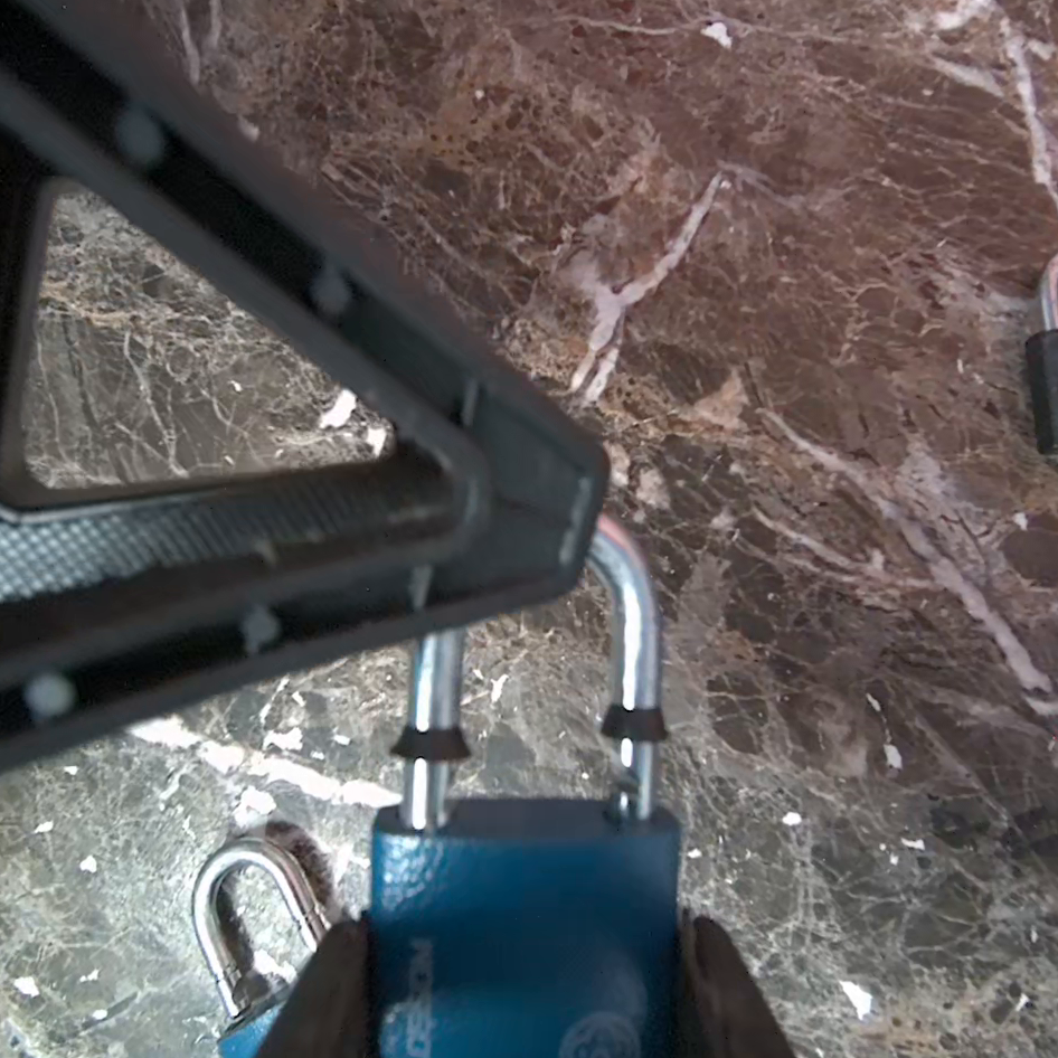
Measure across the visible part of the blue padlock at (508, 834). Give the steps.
Real span ≈ 3.6 cm
Edge pixels: (373, 831), (680, 839)
Span in the image = sqrt((680 - 373)^2 + (839 - 831)^2) = 307 px
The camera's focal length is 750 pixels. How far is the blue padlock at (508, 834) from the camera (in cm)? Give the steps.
Depth = focal length * real span / span in the image = 750 * 3.6 / 307 = 8.8 cm
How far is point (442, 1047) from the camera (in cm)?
8.4
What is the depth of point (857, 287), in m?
0.203
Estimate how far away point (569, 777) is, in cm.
19.5
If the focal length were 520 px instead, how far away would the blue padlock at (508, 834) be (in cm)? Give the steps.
Depth = focal length * real span / span in the image = 520 * 3.6 / 307 = 6.1 cm
